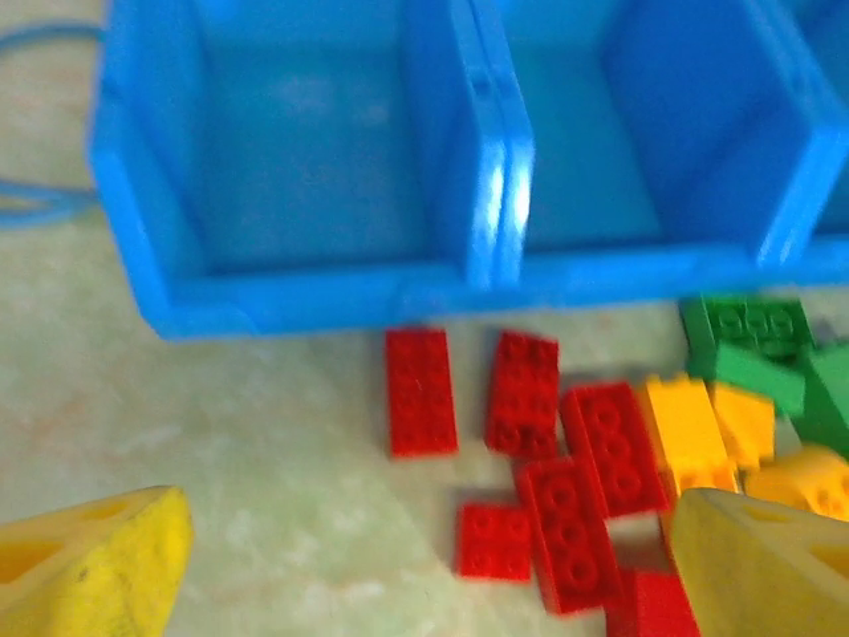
[INFO] measured depth of the blue tray near [316, 165]: 32.0 centimeters
[INFO] the blue tray near [316, 165] left-right relation to gripper: Left
